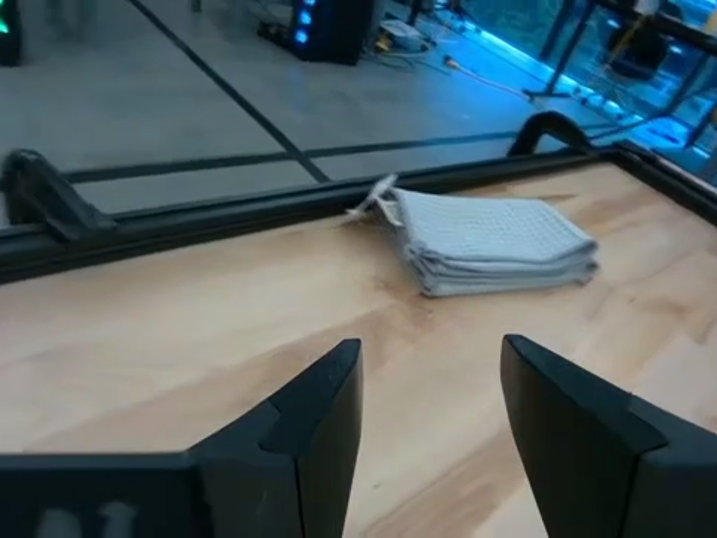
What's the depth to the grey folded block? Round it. 39 cm
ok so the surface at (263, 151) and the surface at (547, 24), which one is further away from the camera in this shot the surface at (547, 24)
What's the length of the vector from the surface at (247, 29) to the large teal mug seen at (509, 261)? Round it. can't see any large teal mug
